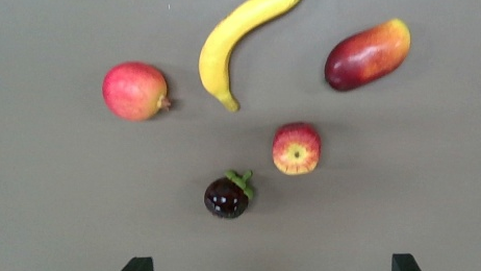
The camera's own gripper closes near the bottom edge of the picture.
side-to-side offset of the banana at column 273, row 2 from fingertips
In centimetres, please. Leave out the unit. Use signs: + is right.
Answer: -2.5
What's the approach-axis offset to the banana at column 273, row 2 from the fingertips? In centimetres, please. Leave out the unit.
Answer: 35.4
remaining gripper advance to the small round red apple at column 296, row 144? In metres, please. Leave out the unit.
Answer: 0.353
